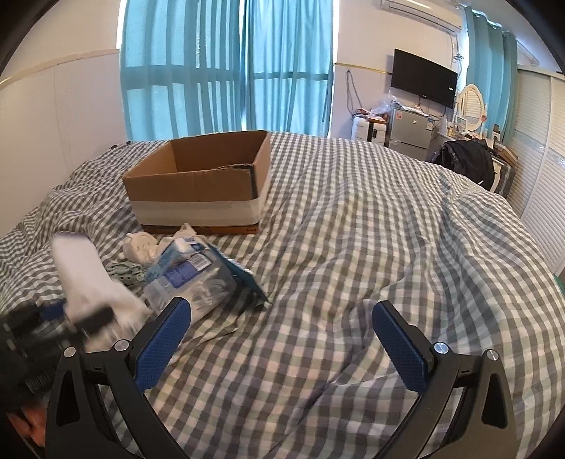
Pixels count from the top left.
- wall TV (x, y): (424, 78)
- box position in the image: (198, 184)
- the small fridge z-depth: 1.46 m
